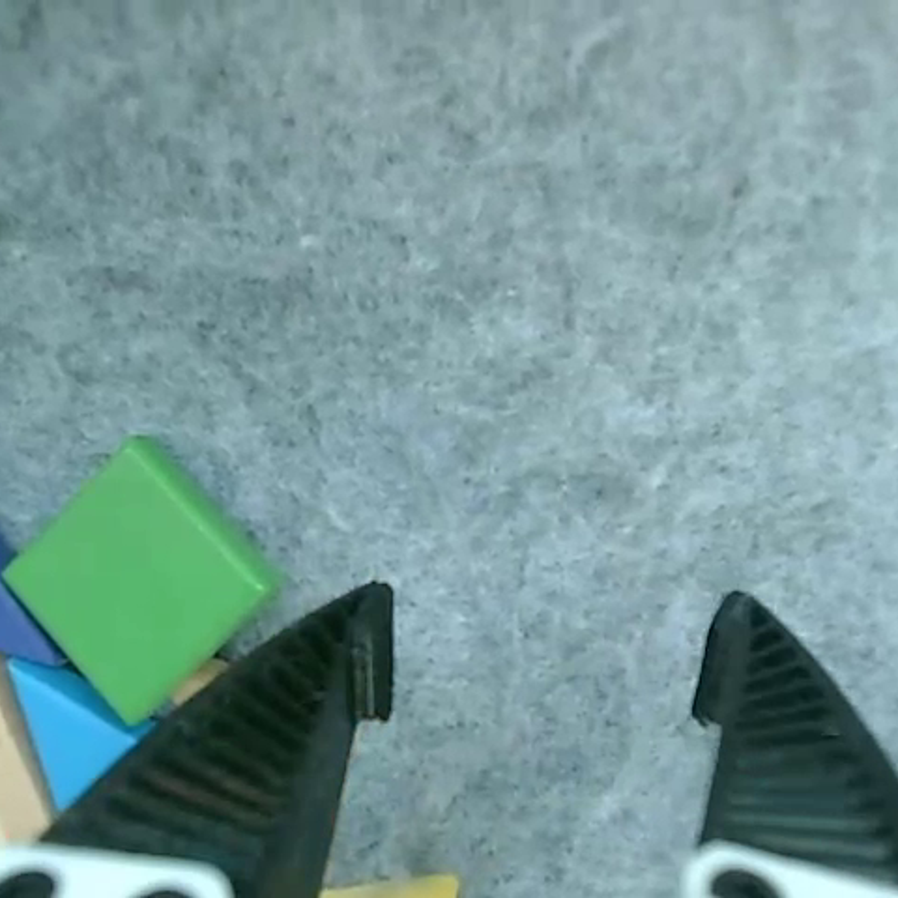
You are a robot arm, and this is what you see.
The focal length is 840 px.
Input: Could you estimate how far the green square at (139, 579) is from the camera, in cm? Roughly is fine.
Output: Roughly 14cm.
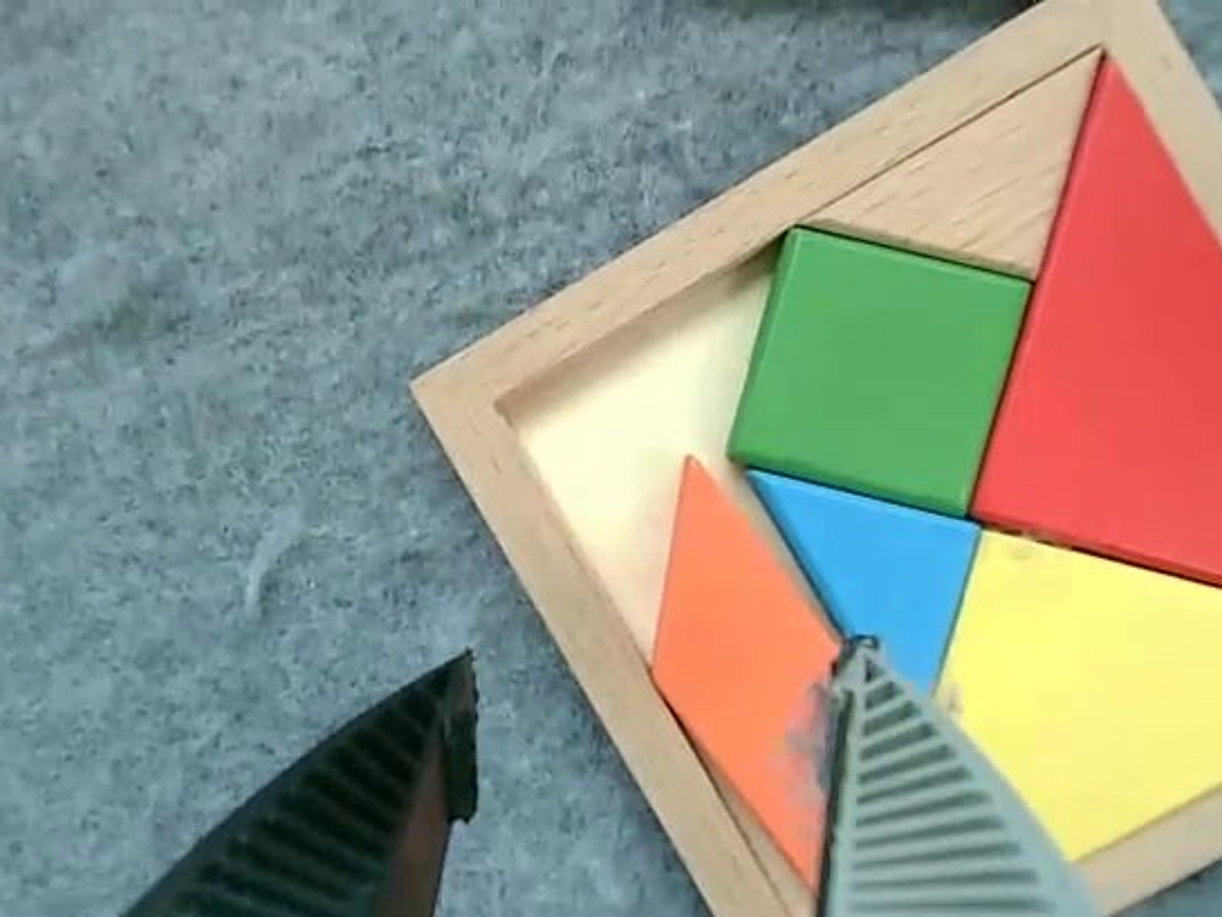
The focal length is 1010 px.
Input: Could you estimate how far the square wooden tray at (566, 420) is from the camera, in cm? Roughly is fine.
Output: Roughly 16cm.
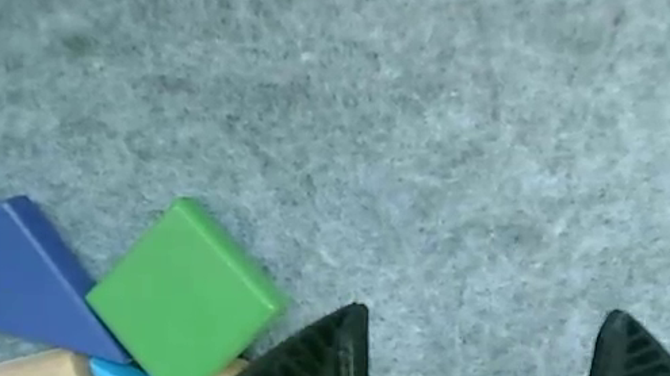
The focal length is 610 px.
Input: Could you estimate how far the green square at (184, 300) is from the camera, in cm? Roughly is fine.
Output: Roughly 14cm.
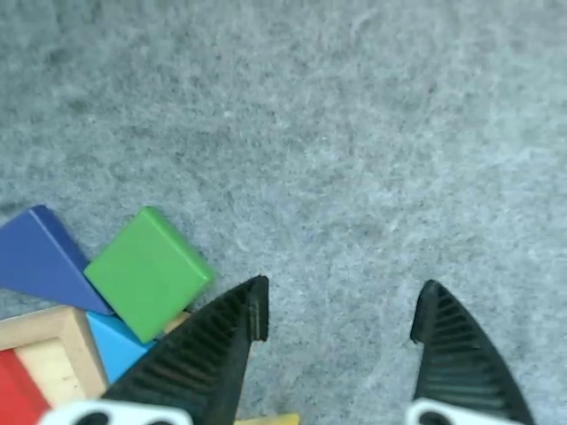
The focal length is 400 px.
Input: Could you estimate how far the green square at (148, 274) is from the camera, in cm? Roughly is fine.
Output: Roughly 14cm.
